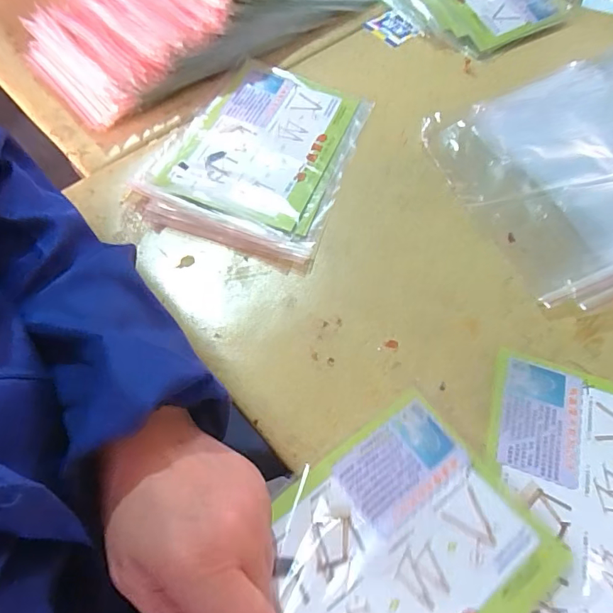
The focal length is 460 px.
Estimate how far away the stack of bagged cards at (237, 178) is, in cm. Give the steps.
Endpoints: (137, 175), (317, 245)
Physical span ≈ 19.7 cm
Apparent span = √((317 − 137)² + (245 − 175)²) = 193 px
Distance from the camera = focal length × physical span ÷ apparent span = 460 × 19.7 ÷ 193 = 47.0 cm
